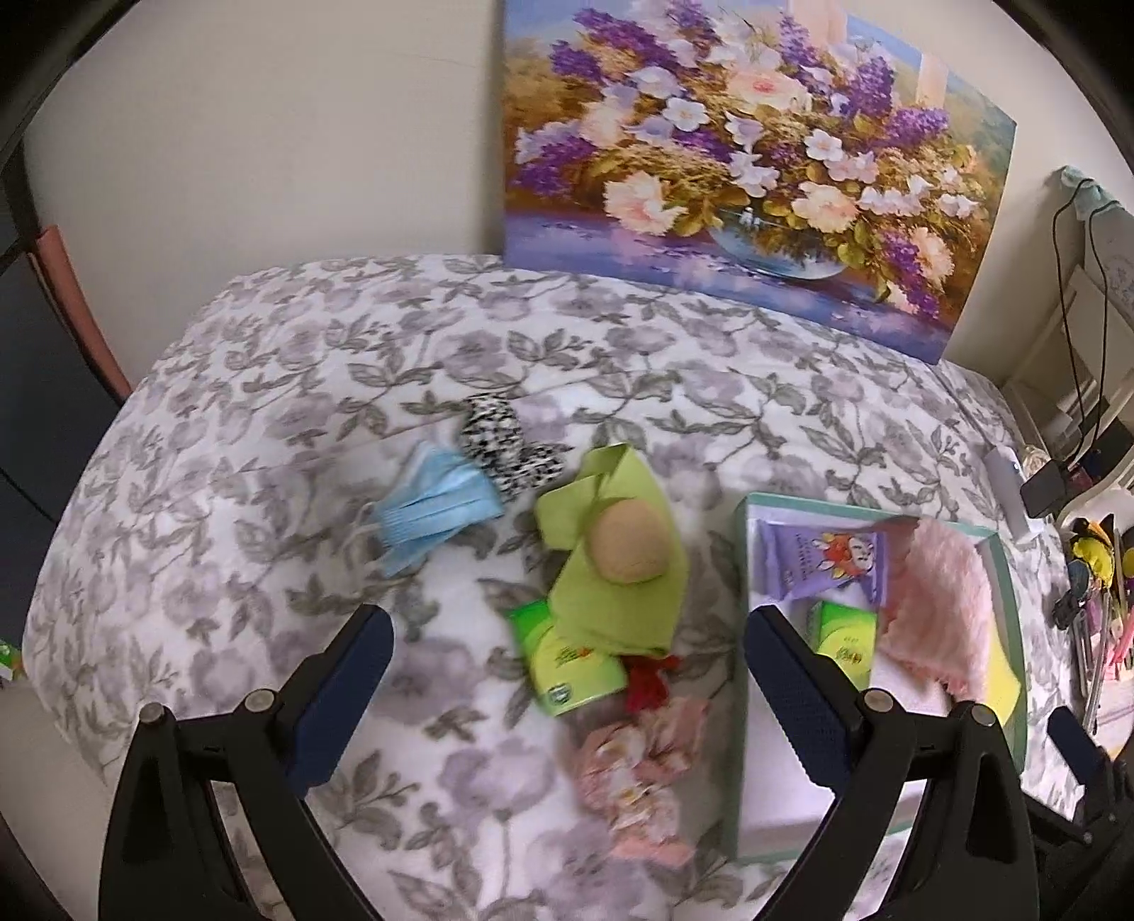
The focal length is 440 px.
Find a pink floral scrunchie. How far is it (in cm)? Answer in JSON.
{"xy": [638, 773], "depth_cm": 18.4}
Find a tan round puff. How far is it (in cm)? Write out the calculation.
Location: (628, 543)
Edges: (588, 546), (672, 537)
Size in the image = √((672 - 588)² + (546 - 537)²) = 84 px
Physical size ≈ 5.1 cm
Distance = focal length · physical size / size in the image = 440 · 5.1 / 84 = 26.7 cm
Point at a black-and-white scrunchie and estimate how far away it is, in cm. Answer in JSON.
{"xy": [507, 447], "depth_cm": 26.2}
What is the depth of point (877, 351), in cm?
42.5
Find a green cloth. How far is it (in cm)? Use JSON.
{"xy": [631, 603], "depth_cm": 24.2}
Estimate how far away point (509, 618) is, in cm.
25.8
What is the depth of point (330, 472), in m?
0.30
